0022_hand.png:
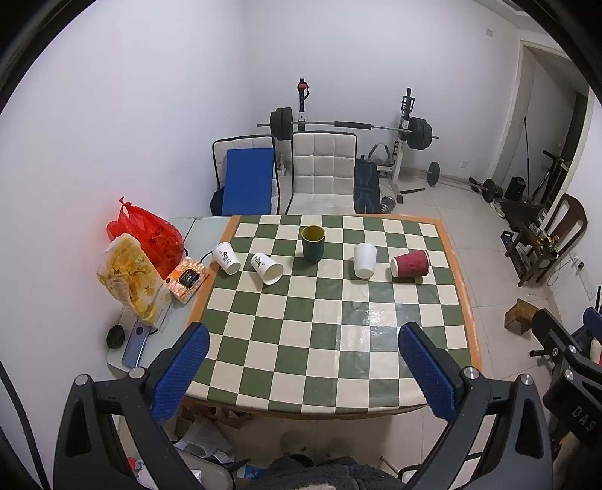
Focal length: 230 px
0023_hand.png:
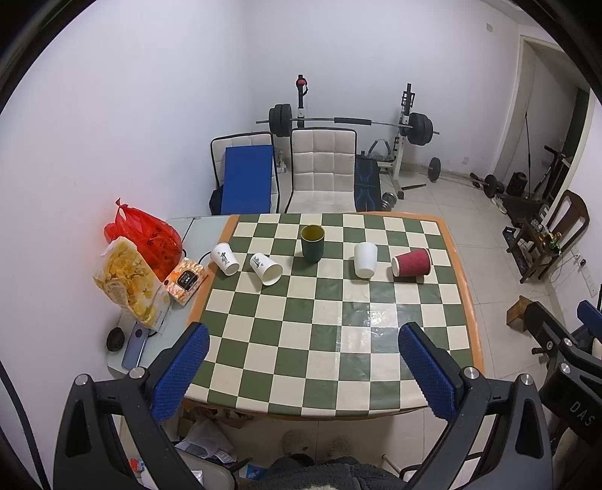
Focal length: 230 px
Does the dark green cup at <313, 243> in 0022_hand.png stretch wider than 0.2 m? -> nope
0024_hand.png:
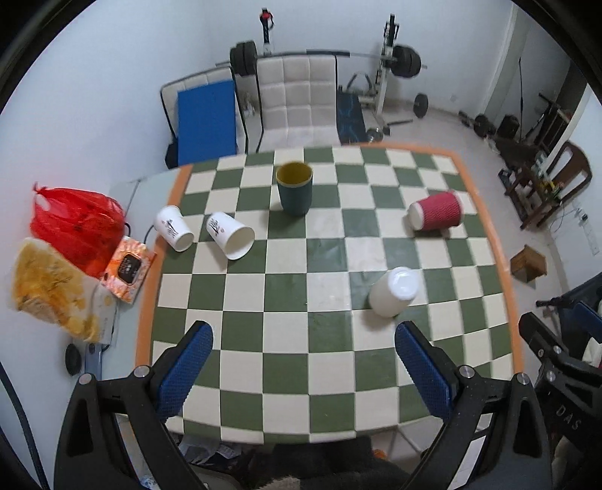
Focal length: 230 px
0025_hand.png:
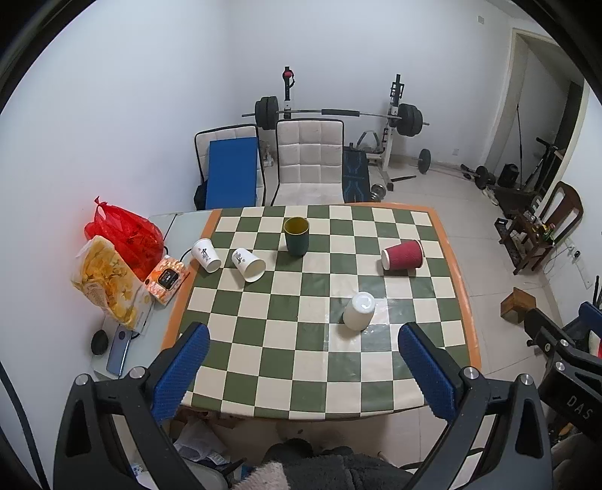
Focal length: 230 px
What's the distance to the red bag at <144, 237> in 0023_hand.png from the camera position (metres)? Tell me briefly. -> 0.62 m.
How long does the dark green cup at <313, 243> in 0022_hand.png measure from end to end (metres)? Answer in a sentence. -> It measures roughly 0.13 m.
